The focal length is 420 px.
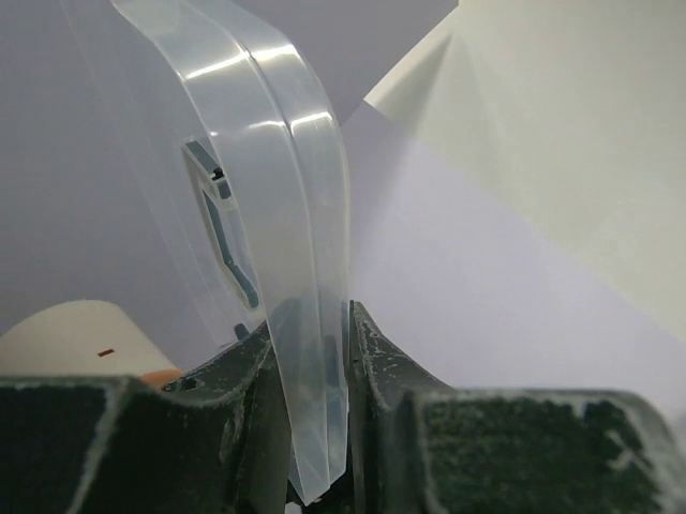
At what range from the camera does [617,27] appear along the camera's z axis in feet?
3.110

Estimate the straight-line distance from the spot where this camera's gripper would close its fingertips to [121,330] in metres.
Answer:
0.585

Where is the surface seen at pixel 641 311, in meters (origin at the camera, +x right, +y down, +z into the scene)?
(0.611, 0.105, 0.845)

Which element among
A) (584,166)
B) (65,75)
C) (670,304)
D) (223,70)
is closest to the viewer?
(223,70)

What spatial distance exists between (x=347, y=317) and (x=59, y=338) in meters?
0.581

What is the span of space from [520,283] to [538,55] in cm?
54.7

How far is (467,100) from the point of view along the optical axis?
3.317 feet

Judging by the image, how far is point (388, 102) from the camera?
41.40 inches

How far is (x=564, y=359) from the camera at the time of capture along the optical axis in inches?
33.49

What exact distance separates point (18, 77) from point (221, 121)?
0.565 meters

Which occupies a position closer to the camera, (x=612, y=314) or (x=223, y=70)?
(x=223, y=70)

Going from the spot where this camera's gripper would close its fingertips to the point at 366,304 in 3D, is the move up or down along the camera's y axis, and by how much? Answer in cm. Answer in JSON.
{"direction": "down", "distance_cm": 8.1}

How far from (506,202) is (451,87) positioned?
12.70 inches

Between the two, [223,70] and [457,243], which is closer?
[223,70]

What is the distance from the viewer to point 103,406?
3.2 cm

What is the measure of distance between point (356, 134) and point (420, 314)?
18.56 inches

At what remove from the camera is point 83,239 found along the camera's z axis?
70.3cm

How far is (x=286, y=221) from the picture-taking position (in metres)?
0.106

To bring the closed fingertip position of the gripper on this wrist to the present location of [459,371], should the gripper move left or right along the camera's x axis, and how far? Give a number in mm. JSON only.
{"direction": "right", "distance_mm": 244}

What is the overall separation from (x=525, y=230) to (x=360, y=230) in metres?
0.367

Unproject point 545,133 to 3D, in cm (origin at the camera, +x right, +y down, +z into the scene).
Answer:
(46.5, -29.0, 95.4)

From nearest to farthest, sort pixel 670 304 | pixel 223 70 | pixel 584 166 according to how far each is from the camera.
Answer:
pixel 223 70, pixel 670 304, pixel 584 166

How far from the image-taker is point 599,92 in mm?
938

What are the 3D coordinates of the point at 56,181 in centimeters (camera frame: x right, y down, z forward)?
(-41.7, -11.4, 60.6)

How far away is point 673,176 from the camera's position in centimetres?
87.9

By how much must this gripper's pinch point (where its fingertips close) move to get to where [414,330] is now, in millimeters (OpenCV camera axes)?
(155, 134, 758)

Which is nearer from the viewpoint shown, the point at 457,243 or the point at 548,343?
the point at 548,343
